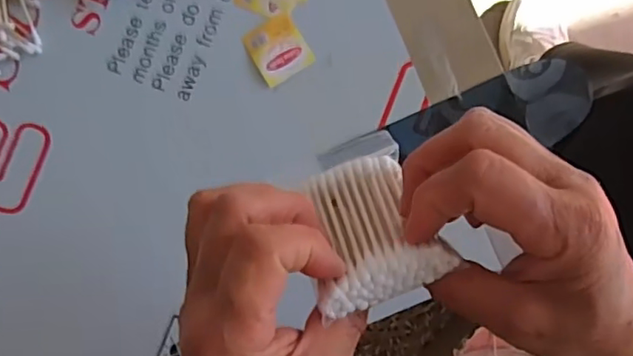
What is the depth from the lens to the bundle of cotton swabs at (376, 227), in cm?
25.5
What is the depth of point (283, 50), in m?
0.424
